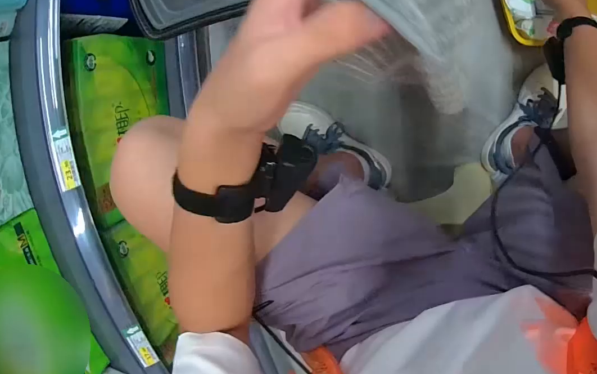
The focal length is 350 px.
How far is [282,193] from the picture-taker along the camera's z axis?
29.5 cm

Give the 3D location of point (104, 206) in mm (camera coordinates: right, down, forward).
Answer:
(-387, 35, 599)

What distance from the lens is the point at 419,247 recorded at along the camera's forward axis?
0.424m

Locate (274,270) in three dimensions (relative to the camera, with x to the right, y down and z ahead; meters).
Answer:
(-0.029, 0.094, 0.387)

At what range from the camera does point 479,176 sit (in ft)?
2.075

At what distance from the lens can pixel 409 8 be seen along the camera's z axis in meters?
0.115

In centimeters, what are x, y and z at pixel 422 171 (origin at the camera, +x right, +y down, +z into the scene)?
(26.3, -3.5, 70.4)

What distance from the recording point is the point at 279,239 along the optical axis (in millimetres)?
392

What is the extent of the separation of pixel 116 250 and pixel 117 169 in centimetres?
34.7

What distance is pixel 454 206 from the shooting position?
569 mm

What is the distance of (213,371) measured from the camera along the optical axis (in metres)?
0.269

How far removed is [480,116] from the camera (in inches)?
25.30

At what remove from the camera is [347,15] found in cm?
12.6
